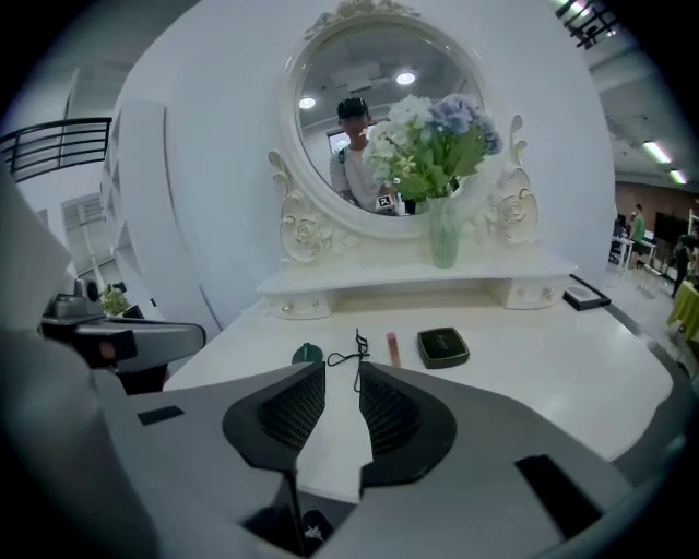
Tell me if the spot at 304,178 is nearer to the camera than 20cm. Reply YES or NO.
NO

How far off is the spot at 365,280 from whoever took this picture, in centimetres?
About 31cm from the camera.

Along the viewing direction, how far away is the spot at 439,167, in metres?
Looks like 0.19m.

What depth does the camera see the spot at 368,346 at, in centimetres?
The depth is 27cm.

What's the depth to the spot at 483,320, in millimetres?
Close to 255mm.

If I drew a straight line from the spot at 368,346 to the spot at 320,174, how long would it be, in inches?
Best guess: 16in.

